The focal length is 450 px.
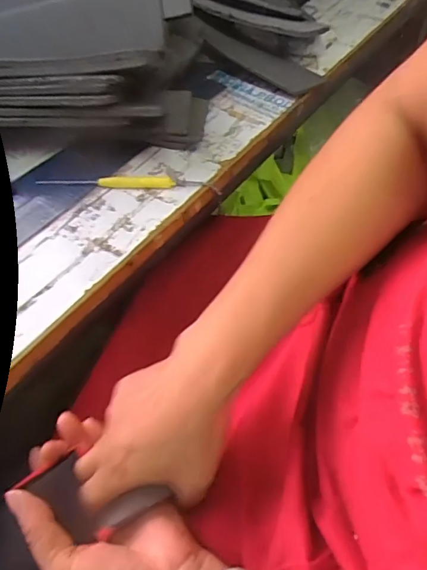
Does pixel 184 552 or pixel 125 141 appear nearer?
pixel 184 552

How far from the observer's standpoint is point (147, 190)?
453 mm

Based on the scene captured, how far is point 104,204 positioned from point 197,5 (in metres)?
0.313

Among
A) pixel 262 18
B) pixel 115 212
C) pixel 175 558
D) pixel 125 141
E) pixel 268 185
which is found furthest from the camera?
pixel 268 185

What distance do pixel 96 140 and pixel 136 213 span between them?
122mm

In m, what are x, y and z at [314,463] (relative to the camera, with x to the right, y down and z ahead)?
(0.067, 0.119, 0.299)

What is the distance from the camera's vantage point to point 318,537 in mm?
277

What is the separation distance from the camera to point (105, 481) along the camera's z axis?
0.291 meters

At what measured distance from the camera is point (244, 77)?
57.1cm

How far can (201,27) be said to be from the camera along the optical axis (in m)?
0.570

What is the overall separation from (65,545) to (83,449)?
0.068m

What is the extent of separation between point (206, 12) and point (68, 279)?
1.312ft

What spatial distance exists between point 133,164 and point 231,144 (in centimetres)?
11.0

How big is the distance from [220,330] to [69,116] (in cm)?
28.3

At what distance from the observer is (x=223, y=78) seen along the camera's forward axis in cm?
57.3

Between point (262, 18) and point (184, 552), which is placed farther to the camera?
point (262, 18)

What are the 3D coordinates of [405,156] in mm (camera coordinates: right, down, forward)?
(115, -77, 269)

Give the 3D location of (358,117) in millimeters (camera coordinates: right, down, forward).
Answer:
(95, -109, 293)

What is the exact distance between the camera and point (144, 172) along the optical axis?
18.59 inches

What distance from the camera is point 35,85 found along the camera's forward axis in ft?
1.418

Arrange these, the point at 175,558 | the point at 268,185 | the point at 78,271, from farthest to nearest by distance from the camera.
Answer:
the point at 268,185 > the point at 78,271 > the point at 175,558

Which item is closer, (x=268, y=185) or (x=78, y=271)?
(x=78, y=271)

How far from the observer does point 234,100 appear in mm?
545
